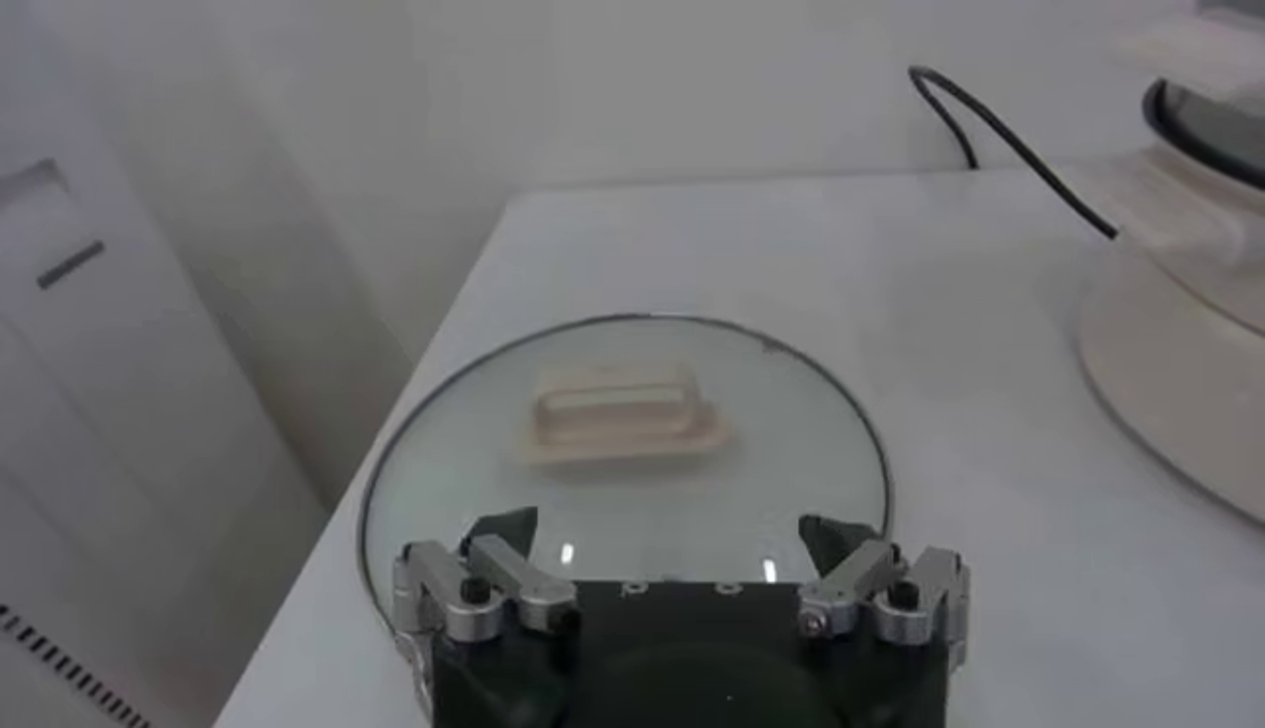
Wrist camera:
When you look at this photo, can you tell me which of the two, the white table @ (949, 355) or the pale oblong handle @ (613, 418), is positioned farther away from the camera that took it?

The white table

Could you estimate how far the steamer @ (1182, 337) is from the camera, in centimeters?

30.3 cm

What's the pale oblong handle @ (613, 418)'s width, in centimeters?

4.6 cm

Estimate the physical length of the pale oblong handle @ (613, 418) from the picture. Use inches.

3.8 in

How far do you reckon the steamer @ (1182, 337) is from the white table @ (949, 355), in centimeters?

12.6 cm

